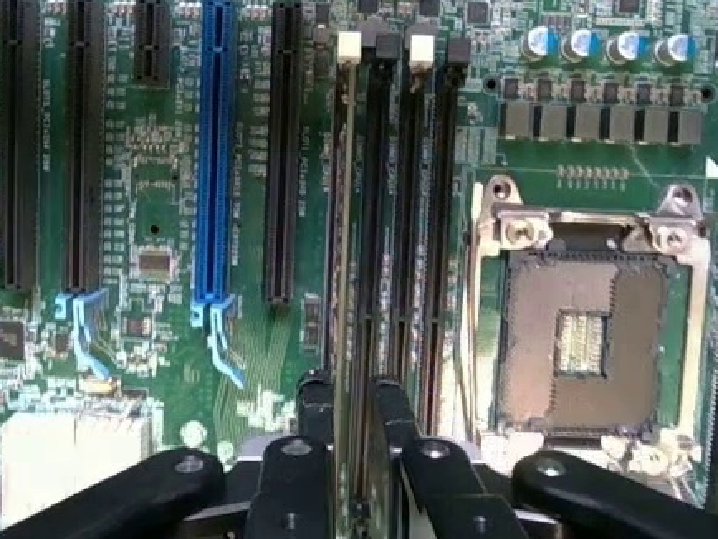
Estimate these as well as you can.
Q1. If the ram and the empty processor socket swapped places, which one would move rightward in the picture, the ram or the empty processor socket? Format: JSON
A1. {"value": "the ram"}

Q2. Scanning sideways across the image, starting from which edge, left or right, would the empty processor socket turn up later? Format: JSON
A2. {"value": "left"}

